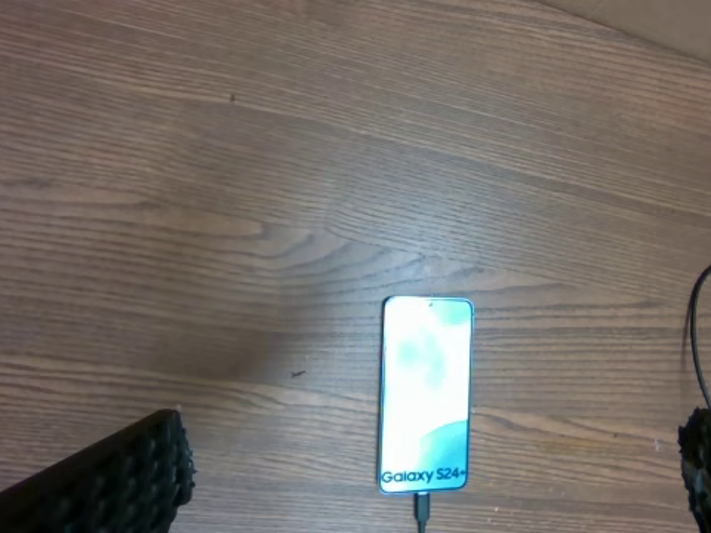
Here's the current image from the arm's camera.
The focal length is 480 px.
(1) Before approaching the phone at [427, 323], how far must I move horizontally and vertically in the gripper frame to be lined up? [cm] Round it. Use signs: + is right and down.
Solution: (1, 14)
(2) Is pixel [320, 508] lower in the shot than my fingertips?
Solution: yes
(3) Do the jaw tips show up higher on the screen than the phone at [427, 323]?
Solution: no
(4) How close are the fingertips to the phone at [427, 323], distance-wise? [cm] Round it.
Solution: 30
